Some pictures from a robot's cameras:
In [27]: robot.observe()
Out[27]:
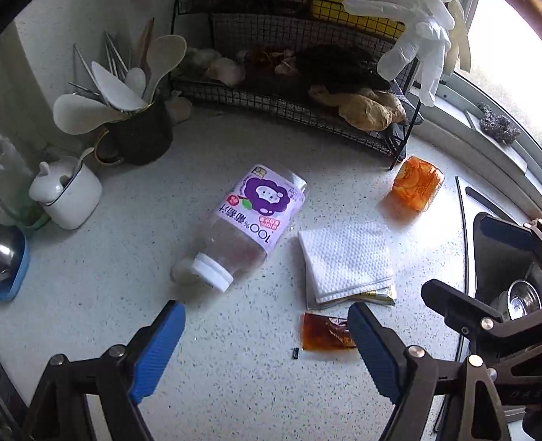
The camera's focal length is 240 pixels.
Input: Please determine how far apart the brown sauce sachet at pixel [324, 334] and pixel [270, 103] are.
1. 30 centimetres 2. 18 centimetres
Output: 1
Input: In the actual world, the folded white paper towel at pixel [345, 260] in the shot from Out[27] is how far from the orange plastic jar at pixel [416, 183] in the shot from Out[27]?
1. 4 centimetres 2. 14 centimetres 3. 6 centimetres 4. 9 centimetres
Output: 2
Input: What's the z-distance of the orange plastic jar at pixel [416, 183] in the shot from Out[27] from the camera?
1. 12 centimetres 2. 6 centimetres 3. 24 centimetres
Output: 3
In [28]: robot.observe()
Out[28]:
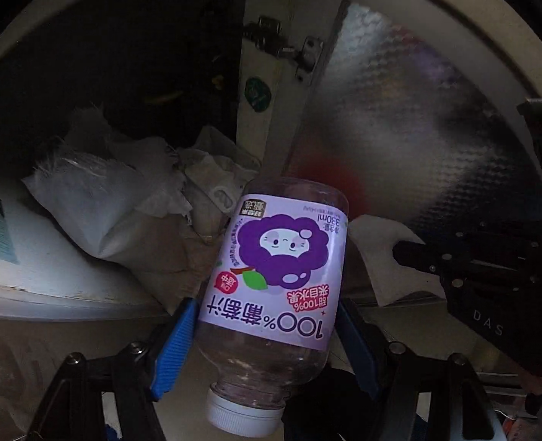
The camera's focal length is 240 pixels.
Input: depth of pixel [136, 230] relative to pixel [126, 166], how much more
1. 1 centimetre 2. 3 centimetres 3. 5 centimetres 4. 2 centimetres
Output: 3
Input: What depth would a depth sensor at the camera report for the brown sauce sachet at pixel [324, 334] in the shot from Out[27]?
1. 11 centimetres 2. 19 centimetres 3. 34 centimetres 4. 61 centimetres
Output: 2
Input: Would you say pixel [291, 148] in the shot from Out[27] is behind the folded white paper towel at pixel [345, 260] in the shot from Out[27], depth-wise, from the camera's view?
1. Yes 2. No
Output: 1
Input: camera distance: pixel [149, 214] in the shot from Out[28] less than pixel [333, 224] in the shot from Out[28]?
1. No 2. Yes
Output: 1
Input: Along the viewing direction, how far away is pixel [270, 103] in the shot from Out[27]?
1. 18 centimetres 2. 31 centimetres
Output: 2
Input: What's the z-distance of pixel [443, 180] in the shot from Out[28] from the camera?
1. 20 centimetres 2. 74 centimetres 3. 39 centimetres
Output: 1
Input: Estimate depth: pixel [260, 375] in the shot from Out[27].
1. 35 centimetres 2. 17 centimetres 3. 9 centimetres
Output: 2
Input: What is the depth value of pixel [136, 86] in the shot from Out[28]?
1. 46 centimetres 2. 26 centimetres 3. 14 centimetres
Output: 2
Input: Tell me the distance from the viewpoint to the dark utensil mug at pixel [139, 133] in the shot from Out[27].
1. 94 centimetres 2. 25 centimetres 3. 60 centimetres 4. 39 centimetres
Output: 2
